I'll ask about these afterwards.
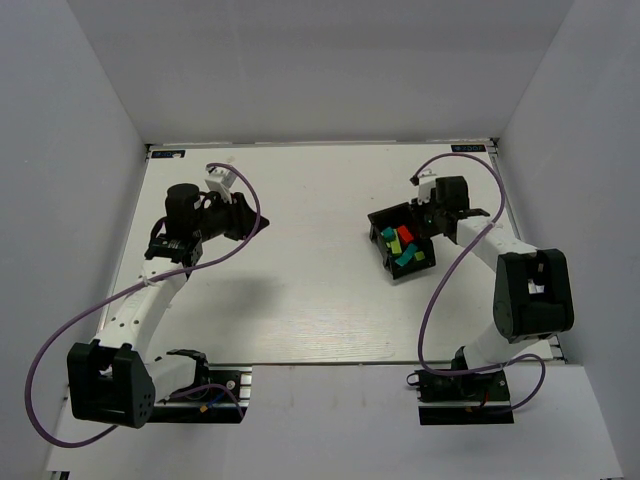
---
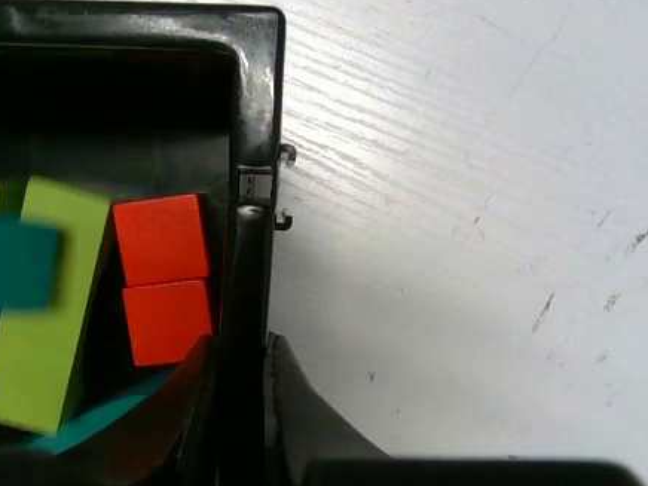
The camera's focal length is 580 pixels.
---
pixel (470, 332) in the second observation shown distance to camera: 8.3 in.
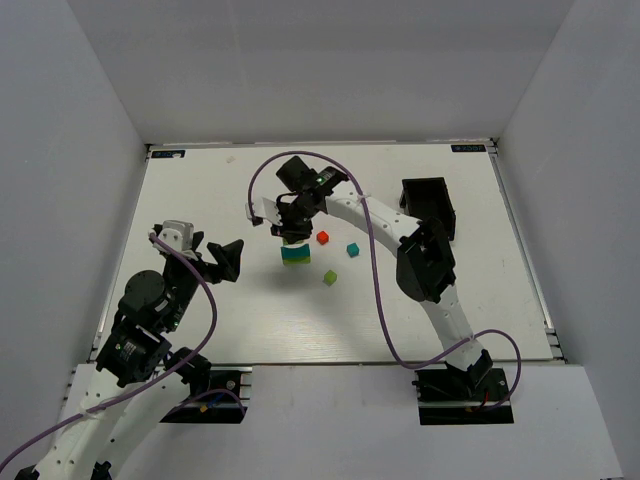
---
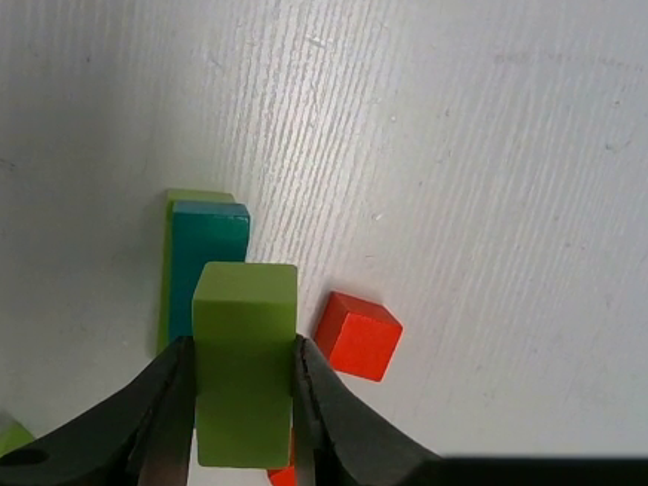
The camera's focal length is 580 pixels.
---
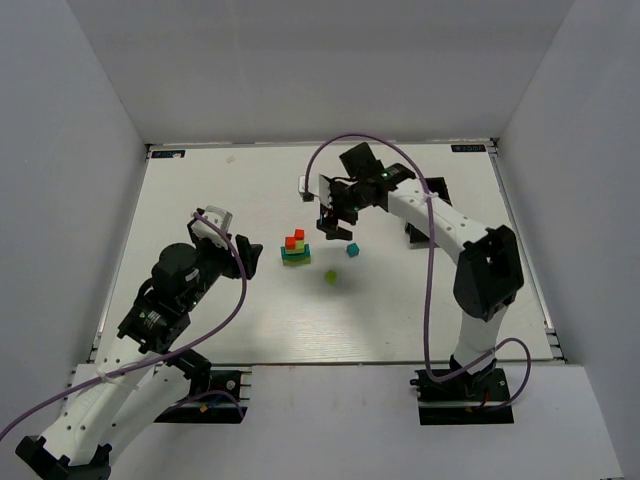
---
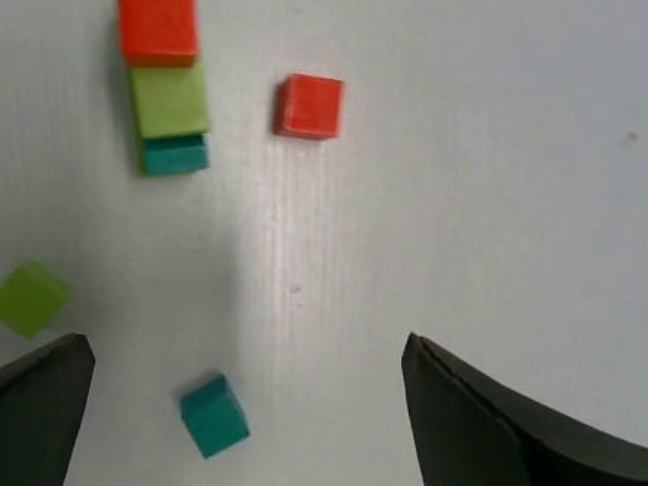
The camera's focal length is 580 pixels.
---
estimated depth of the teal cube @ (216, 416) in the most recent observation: 10.4 in.
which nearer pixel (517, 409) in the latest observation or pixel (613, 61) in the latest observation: Pixel (517, 409) in the latest observation.
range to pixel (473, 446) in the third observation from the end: 11.1 in.
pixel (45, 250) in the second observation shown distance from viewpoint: 6.3 in.
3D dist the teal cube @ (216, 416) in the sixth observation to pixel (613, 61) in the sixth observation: 10.9 in.
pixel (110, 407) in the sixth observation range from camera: 10.8 in.
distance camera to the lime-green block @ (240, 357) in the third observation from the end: 5.4 in.
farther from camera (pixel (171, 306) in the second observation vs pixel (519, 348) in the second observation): Pixel (519, 348) in the second observation.
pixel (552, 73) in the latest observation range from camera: 12.6 in.
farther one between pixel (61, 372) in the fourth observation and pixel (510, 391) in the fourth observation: Pixel (510, 391) in the fourth observation.
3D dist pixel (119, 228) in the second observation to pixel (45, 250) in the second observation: 0.9 in.
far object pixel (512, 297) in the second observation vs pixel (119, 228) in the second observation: Pixel (512, 297) in the second observation.
